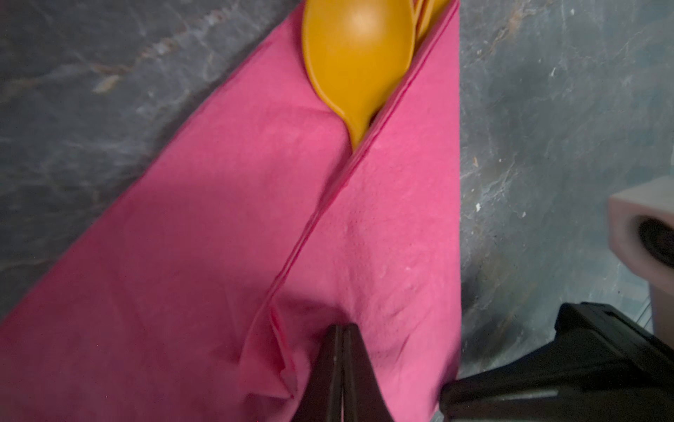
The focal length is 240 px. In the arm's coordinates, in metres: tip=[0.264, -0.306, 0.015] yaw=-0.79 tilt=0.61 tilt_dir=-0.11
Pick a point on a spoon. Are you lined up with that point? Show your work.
Spoon: at (356, 34)
Spot straight below the gripper: (337, 337)
Error right in the image: about 0.002 m
Error up in the image: about 0.105 m
Image right, in the arm's axes = (cos(yaw), sin(yaw)) = (cos(-0.79), sin(-0.79)) = (0.704, -0.710)
Image up, in the arm's axes = (-sin(yaw), cos(yaw)) = (0.710, 0.704)
Move = error right * image right + error up * image up = 0.002 * (0.704, -0.710) + 0.105 * (0.710, 0.704) = (0.076, 0.072) m
Target = tip + move = (0.264, -0.306) + (0.076, 0.072) = (0.340, -0.234) m
Distance to move = sqrt(0.076^2 + 0.072^2) = 0.105 m
Lined up (within 0.02 m)? 0.105 >= 0.02, so no
